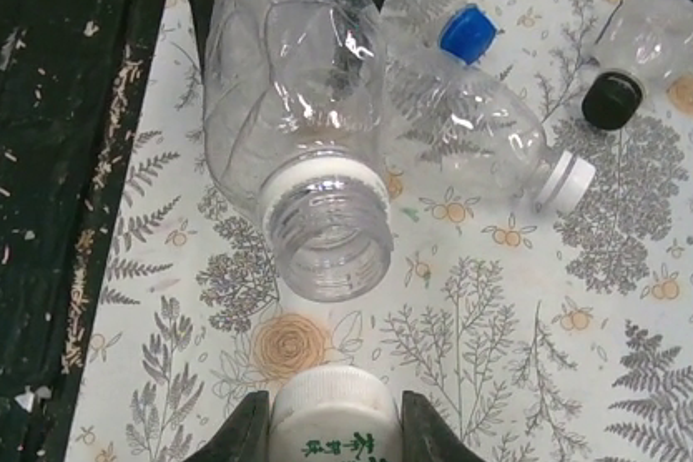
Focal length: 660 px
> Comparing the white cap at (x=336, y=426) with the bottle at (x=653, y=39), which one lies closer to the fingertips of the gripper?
The white cap
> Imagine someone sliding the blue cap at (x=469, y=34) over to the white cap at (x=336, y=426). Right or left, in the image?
Left
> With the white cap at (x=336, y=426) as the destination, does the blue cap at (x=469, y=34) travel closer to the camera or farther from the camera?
Closer
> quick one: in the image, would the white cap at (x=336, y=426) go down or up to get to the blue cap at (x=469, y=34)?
Up
